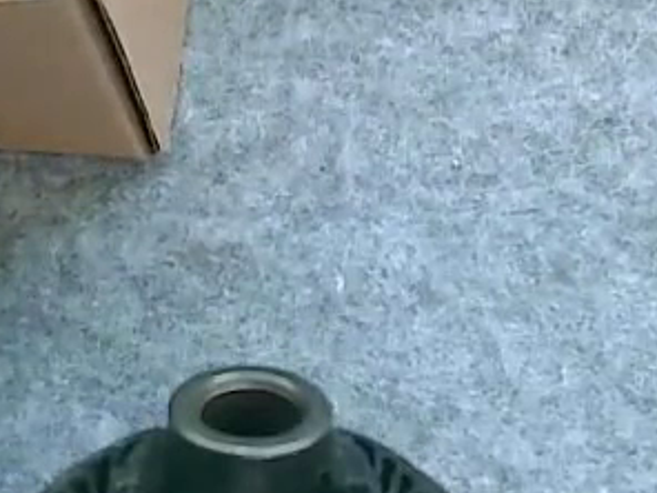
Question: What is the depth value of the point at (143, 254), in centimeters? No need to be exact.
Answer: Around 20 cm.

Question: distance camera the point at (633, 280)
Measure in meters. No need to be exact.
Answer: Its depth is about 0.19 m.

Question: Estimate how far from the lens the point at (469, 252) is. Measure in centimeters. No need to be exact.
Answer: 20 cm from the camera.

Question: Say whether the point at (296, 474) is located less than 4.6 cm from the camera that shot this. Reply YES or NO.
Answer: NO

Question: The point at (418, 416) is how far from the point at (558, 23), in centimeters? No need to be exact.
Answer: About 9 cm, straight-line.

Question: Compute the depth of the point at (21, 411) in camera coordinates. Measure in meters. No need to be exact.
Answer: Maybe 0.19 m.

